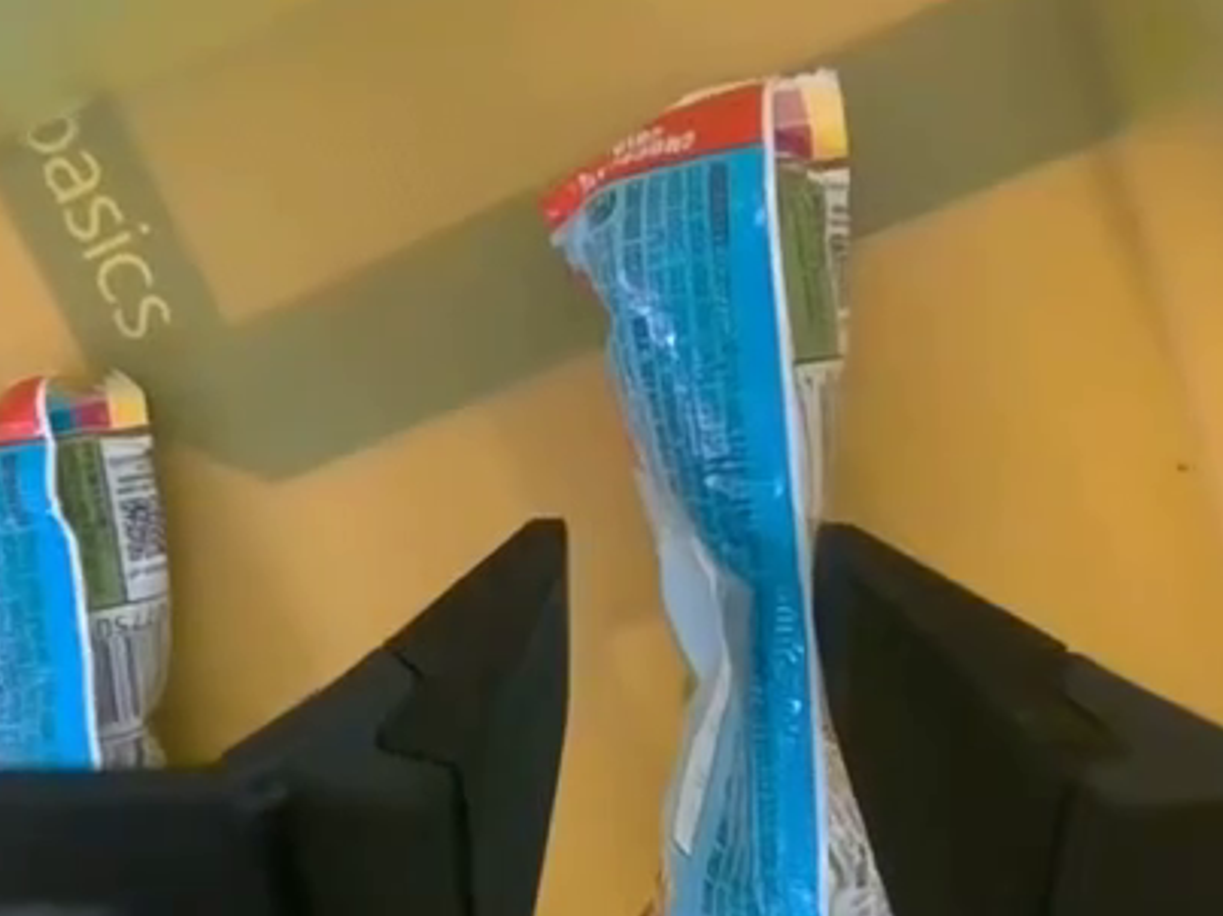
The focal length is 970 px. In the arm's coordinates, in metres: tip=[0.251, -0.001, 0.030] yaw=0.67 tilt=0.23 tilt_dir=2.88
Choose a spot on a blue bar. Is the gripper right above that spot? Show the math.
Blue bar: pixel (720, 483)
Where the gripper would land: (709, 545)
Offset right in the picture ≈ 0.001 m
Offset up in the picture ≈ 0.008 m
Picture right, in the arm's axes = (cos(yaw), sin(yaw)) = (cos(0.67), sin(0.67)) = (0.784, 0.621)
Picture up, in the arm's axes = (-sin(yaw), cos(yaw)) = (-0.621, 0.784)
Move = offset right × picture right + offset up × picture up = 0.001 × (0.784, 0.621) + 0.008 × (-0.621, 0.784) = (-0.004, 0.007) m
Target = tip + move = (0.251, -0.001) + (-0.004, 0.007) = (0.247, 0.006) m
Distance to move = √((-0.004)² + 0.007²) = 0.008 m
Lined up (within 0.02 m)? 0.008 < 0.02, so yes
